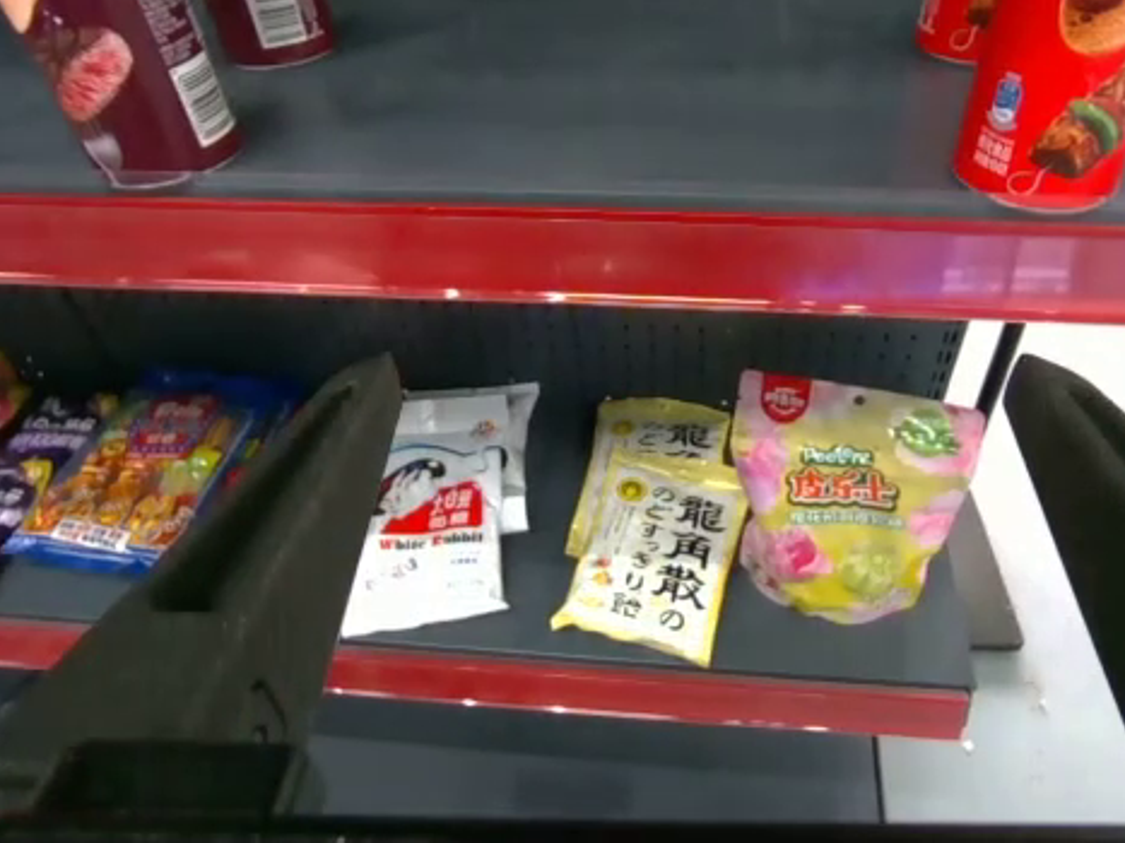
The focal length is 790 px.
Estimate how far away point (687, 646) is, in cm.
62.8
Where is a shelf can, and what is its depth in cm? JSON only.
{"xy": [943, 34], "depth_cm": 41.6}
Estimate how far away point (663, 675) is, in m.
0.63
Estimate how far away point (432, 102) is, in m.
0.41
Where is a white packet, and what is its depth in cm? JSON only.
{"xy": [430, 564], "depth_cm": 66.9}
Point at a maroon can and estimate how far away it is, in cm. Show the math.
Location: (273, 25)
Endpoints: (215, 22), (331, 22)
Size in the image = 331 − 215 = 116 px
Real size ≈ 6.1 cm
Depth = focal length × real size / size in the image = 790 × 6.1 / 116 = 41.5 cm
